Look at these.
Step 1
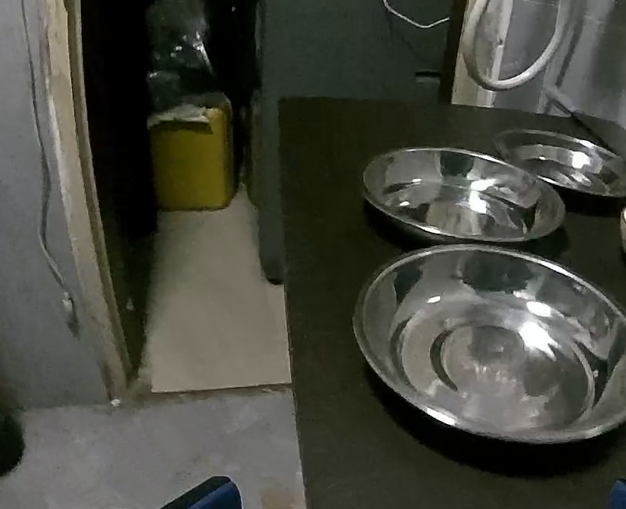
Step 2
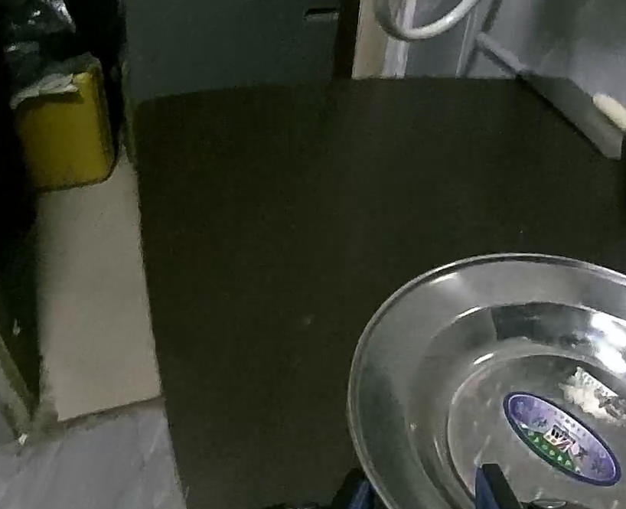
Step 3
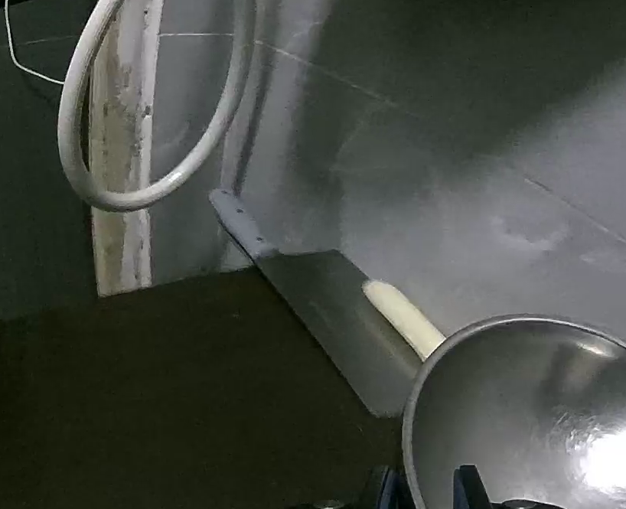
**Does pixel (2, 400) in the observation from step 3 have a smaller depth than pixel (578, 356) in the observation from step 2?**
No.

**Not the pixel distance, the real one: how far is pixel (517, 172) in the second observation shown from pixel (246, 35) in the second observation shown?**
2.7 ft.

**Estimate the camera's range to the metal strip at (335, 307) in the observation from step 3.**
1.3 ft.

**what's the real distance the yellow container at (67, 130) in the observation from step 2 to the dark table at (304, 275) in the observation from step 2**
4.9 ft.

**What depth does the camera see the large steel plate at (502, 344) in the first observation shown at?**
1.1 ft.

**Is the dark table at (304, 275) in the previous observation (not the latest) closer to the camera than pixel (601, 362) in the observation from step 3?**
No.

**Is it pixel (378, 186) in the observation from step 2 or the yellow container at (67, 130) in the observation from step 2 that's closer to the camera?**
Pixel (378, 186) in the observation from step 2.

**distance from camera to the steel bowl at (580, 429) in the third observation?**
0.6 ft.

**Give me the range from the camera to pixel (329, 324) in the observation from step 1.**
1.1 ft.

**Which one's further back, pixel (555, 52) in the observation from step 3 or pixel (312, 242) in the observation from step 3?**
Pixel (312, 242) in the observation from step 3.

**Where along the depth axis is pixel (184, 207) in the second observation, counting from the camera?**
1.3 ft.

